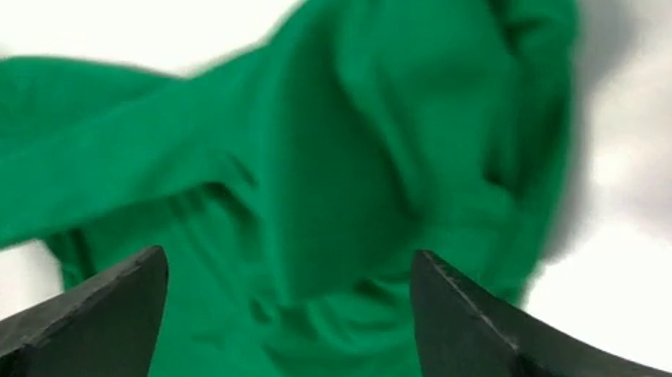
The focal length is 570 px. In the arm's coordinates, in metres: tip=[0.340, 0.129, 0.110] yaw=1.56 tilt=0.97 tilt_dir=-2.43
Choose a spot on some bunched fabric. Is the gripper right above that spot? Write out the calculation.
Bunched fabric: pixel (382, 163)
Spot straight below the gripper: (443, 211)
Offset right in the image ≈ -0.017 m
Offset up in the image ≈ 0.017 m
Image right, in the arm's axes = (cos(yaw), sin(yaw)) = (cos(1.56), sin(1.56)) = (0.011, 1.000)
Image up, in the arm's axes = (-sin(yaw), cos(yaw)) = (-1.000, 0.011)
Move = offset right * image right + offset up * image up = -0.017 * (0.011, 1.000) + 0.017 * (-1.000, 0.011) = (-0.017, -0.017) m
Goal = tip + move = (0.340, 0.129) + (-0.017, -0.017) = (0.323, 0.112) m
Distance to move = sqrt((-0.017)^2 + (-0.017)^2) = 0.024 m
Lined up (within 0.02 m)? 0.024 >= 0.02, so no
